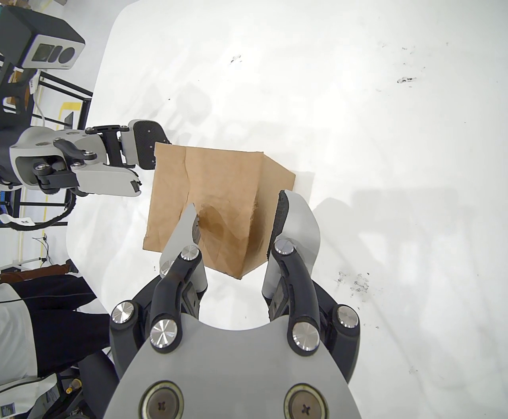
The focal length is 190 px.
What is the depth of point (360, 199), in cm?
15.4
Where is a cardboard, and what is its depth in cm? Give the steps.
Pixel: (233, 189)
Edge pixels: (212, 268), (226, 150)
Apparent size = √((226 - 212)² + (268 - 150)²) = 119 px
True size ≈ 6.8 cm
Depth = focal length · true size / apparent size = 190 · 6.8 / 119 = 10.9 cm
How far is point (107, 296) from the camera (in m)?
0.358
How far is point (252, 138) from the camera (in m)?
0.208
